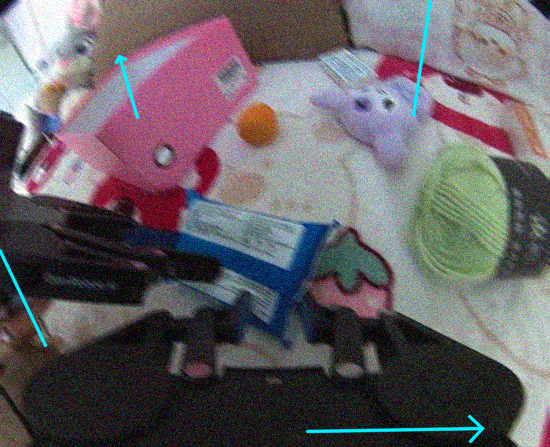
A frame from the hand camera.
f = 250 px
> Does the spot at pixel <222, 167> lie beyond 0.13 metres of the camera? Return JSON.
{"estimate": true}
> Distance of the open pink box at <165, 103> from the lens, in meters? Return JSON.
{"estimate_m": 0.200}
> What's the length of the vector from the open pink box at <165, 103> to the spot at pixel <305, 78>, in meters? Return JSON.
{"estimate_m": 0.174}
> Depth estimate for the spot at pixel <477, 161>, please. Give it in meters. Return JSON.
{"estimate_m": 0.090}
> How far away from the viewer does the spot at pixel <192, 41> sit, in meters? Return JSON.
{"estimate_m": 0.189}
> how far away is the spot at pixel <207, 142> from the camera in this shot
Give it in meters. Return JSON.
{"estimate_m": 0.265}
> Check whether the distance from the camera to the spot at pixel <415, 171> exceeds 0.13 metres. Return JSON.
{"estimate": true}
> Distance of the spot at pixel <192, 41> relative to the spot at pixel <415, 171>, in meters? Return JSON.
{"estimate_m": 0.238}
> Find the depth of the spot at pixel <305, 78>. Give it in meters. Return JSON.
{"estimate_m": 0.273}
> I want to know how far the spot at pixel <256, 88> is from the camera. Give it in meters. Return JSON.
{"estimate_m": 0.291}
